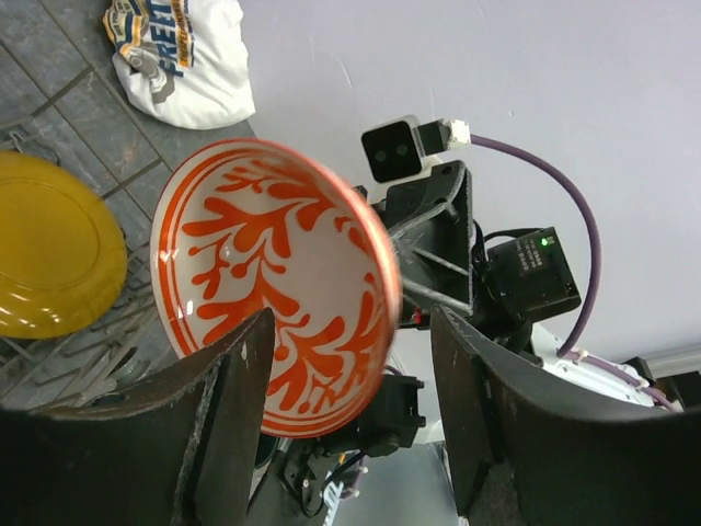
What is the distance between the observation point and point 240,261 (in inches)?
7.95

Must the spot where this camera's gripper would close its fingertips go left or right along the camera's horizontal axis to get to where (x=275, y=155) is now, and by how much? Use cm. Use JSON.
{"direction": "left", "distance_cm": 2.8}

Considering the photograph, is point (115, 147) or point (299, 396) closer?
point (299, 396)

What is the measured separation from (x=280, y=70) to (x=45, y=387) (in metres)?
0.562

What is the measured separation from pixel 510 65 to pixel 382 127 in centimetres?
40.2

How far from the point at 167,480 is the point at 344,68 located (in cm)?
68.9

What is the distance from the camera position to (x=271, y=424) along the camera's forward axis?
16.9cm

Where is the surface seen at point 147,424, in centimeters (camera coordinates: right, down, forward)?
(-3.0, 2.3, 6.1)

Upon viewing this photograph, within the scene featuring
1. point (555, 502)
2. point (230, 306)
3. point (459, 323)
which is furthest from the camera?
point (230, 306)

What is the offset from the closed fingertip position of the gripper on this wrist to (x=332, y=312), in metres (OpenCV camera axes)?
(-0.009, 0.003, 0.042)

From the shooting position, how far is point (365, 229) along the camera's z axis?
13.9cm

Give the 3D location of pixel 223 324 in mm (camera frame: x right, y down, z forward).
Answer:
(-62, 28, 200)

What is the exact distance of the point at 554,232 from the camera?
0.998 ft

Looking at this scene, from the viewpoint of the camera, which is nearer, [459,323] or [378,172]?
[459,323]

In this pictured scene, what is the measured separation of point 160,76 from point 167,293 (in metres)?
0.386

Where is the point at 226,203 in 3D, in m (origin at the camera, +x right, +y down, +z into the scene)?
(-0.056, -0.026, 0.185)

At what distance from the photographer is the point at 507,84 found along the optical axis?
62.3 cm

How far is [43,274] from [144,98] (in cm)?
24.2

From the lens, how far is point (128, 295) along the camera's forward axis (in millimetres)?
398

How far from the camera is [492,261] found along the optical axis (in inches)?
12.63

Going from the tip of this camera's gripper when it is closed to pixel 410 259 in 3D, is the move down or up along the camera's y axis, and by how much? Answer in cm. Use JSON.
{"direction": "up", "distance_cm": 2.1}

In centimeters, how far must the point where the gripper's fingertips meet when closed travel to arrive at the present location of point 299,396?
5.1

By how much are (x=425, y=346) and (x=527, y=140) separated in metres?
0.421

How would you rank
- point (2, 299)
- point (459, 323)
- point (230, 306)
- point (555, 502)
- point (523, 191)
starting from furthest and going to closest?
point (523, 191)
point (2, 299)
point (230, 306)
point (459, 323)
point (555, 502)

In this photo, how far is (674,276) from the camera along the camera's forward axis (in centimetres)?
68.1

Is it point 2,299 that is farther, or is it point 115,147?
point 115,147

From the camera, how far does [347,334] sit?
18.4 cm
